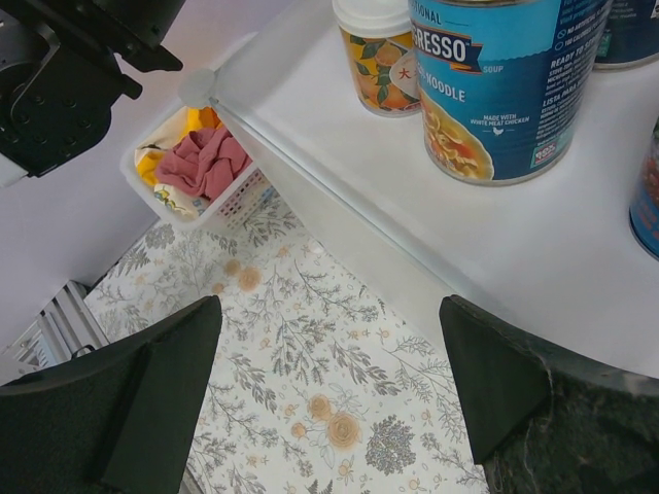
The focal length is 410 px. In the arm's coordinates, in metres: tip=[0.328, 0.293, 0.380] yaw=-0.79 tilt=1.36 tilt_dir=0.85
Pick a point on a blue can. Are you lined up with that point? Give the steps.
Blue can: at (644, 211)
Going straight down, the gripper lands at: (437, 409)
Error right in the image ~ 0.130 m
Error up in the image ~ 0.046 m
Image right, in the arm's axes = (cos(yaw), sin(yaw)) = (cos(-0.79), sin(-0.79)) = (0.704, -0.710)
Image up, in the arm's axes = (-sin(yaw), cos(yaw)) = (0.710, 0.704)
Move = error right * image right + error up * image up = 0.130 * (0.704, -0.710) + 0.046 * (0.710, 0.704) = (0.124, -0.060) m
Goal = tip + move = (0.328, 0.293) + (0.124, -0.060) = (0.452, 0.233) m
Distance to move = sqrt(0.124**2 + (-0.060)**2) = 0.138 m
Lined up (within 0.02 m)? 0.138 >= 0.02, so no
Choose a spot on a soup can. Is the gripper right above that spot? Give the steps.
Soup can: at (505, 66)
Going straight down, the gripper lands at: (437, 409)
Error right in the image ~ 0.077 m
Error up in the image ~ 0.087 m
Image right, in the arm's axes = (cos(yaw), sin(yaw)) = (cos(-0.79), sin(-0.79)) = (0.704, -0.710)
Image up, in the arm's axes = (-sin(yaw), cos(yaw)) = (0.710, 0.704)
Move = error right * image right + error up * image up = 0.077 * (0.704, -0.710) + 0.087 * (0.710, 0.704) = (0.116, 0.007) m
Goal = tip + move = (0.328, 0.293) + (0.116, 0.007) = (0.444, 0.300) m
Distance to move = sqrt(0.116**2 + 0.007**2) = 0.116 m
Lined up (within 0.02 m)? 0.116 >= 0.02, so no
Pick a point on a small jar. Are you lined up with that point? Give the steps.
Small jar: at (376, 28)
Going straight down, the gripper lands at: (437, 409)
Error right in the image ~ 0.024 m (as if seen from straight overhead; perspective puts the point's pixel left of the landing spot)
Error up in the image ~ 0.152 m
Image right, in the arm's axes = (cos(yaw), sin(yaw)) = (cos(-0.79), sin(-0.79)) = (0.704, -0.710)
Image up, in the arm's axes = (-sin(yaw), cos(yaw)) = (0.710, 0.704)
Move = error right * image right + error up * image up = 0.024 * (0.704, -0.710) + 0.152 * (0.710, 0.704) = (0.125, 0.090) m
Goal = tip + move = (0.328, 0.293) + (0.125, 0.090) = (0.453, 0.383) m
Distance to move = sqrt(0.125**2 + 0.090**2) = 0.154 m
Lined up (within 0.02 m)? 0.154 >= 0.02, so no
